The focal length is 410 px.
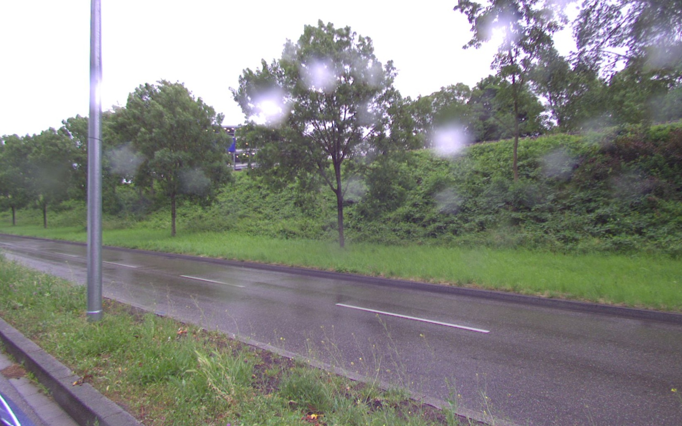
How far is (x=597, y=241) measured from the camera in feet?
45.0

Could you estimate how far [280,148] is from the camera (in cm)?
1434

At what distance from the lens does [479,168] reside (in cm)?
2271

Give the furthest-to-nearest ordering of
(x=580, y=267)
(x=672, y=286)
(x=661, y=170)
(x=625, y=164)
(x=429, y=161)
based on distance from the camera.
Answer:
(x=429, y=161) > (x=625, y=164) > (x=661, y=170) > (x=580, y=267) > (x=672, y=286)

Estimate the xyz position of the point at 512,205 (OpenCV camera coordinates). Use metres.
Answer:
(7.94, -0.32, 19.25)

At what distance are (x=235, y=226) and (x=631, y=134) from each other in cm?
2301

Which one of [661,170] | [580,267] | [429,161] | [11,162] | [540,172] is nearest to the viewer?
[580,267]

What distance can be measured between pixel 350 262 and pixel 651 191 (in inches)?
467

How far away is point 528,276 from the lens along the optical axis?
32.2 feet

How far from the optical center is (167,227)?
3267cm

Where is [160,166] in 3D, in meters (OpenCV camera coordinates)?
(-10.53, -2.62, 24.03)

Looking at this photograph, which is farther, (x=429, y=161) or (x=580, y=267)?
(x=429, y=161)

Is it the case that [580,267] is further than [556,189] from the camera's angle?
No

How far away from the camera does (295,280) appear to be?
13.5 meters

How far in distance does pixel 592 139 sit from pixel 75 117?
1550 inches

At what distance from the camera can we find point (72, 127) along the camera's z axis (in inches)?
1395

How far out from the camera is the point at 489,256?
1353 cm

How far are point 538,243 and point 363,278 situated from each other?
24.8ft

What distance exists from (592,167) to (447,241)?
744 centimetres

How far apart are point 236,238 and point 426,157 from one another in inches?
523

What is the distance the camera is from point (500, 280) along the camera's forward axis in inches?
383

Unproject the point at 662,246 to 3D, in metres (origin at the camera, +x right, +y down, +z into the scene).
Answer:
(10.01, 1.01, 12.96)

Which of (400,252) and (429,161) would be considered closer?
(400,252)
